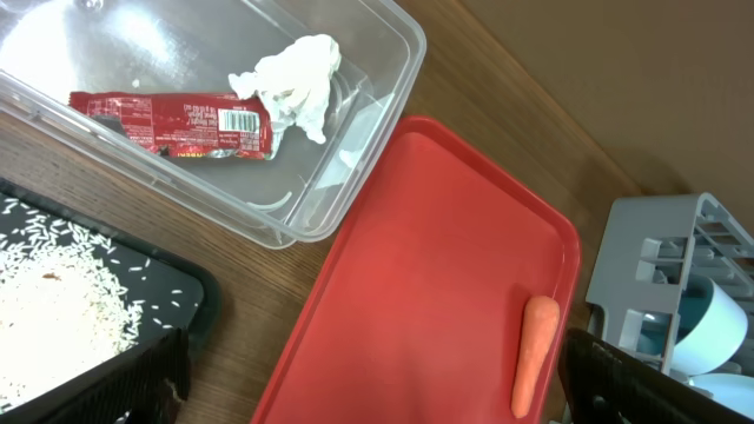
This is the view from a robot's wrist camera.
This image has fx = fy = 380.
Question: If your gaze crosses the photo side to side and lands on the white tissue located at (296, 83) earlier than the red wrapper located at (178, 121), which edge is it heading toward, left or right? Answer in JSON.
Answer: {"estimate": "left"}

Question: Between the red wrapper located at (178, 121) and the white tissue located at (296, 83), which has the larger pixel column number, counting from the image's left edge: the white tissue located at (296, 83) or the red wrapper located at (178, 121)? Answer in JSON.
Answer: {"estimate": "the white tissue"}

